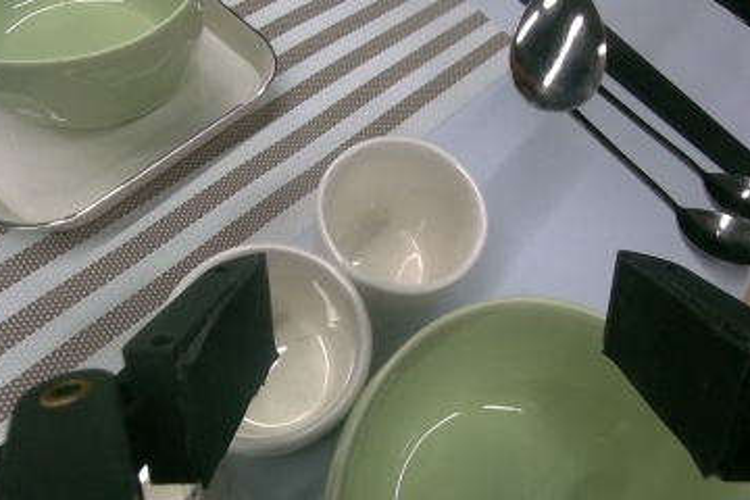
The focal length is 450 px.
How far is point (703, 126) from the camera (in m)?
0.311
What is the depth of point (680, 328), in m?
0.076
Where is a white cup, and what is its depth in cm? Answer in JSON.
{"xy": [401, 203], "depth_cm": 20.7}
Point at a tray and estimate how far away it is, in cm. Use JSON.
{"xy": [40, 176], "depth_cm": 20.3}
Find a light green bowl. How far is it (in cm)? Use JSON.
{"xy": [498, 413], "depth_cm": 17.6}
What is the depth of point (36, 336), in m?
0.180
